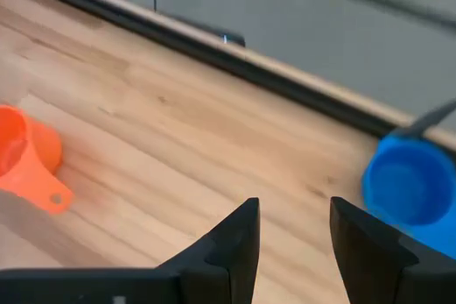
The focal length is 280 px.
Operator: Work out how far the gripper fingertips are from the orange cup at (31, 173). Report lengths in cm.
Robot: 29.2 cm
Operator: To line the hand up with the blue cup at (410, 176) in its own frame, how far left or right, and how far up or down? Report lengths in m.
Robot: right 0.132 m, then down 0.062 m
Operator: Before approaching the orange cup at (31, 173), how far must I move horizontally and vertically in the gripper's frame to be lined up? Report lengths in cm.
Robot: left 24.3 cm, then down 5.2 cm
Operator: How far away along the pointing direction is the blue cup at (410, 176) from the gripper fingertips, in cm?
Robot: 16.9 cm
